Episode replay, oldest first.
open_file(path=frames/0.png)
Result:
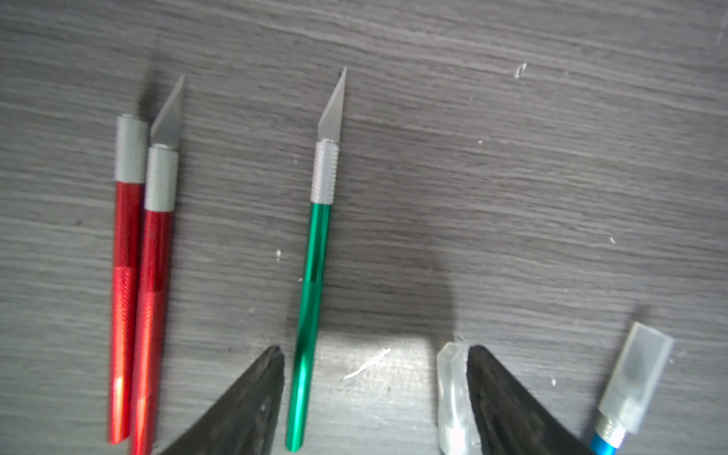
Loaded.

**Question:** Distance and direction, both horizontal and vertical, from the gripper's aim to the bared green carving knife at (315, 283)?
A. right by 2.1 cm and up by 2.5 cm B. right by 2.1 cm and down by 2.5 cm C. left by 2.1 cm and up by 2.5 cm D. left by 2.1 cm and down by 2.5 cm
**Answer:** C. left by 2.1 cm and up by 2.5 cm

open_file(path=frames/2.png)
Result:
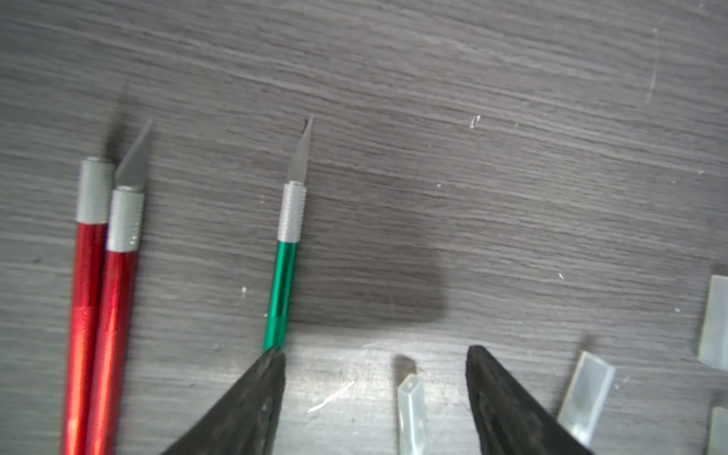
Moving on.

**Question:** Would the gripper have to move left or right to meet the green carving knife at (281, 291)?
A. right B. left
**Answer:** B. left

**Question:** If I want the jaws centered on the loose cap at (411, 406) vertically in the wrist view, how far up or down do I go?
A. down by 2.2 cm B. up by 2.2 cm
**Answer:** A. down by 2.2 cm

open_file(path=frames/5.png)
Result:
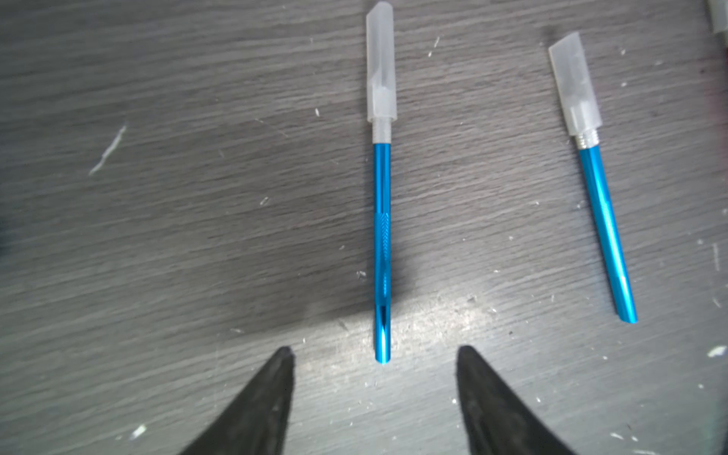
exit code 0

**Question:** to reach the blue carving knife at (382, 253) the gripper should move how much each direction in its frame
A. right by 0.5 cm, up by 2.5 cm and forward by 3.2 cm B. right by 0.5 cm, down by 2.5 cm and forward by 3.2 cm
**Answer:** A. right by 0.5 cm, up by 2.5 cm and forward by 3.2 cm

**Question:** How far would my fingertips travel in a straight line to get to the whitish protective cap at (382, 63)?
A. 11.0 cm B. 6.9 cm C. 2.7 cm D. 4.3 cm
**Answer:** A. 11.0 cm

